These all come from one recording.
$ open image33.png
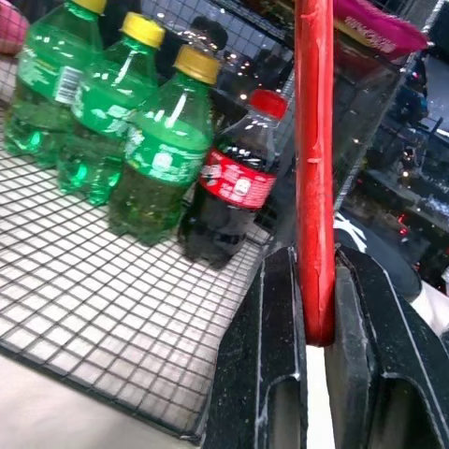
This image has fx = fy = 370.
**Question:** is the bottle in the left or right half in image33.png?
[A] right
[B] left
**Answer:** [B] left

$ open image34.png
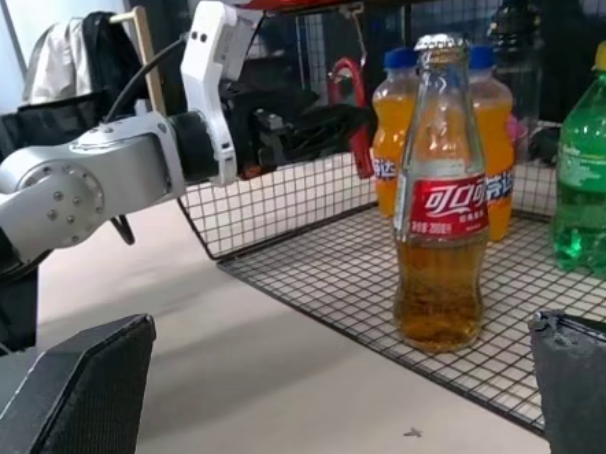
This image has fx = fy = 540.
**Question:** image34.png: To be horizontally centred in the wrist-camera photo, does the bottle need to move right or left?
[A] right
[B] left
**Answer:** [B] left

